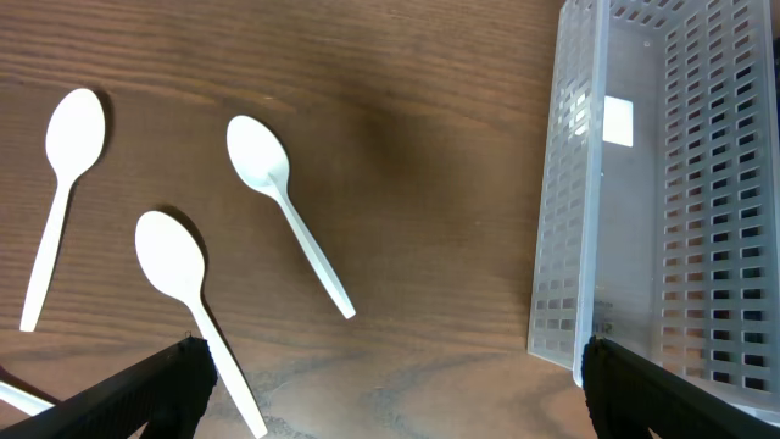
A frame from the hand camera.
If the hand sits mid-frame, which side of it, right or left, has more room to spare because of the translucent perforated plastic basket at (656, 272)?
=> Left
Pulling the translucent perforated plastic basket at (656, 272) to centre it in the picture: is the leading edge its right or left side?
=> Left
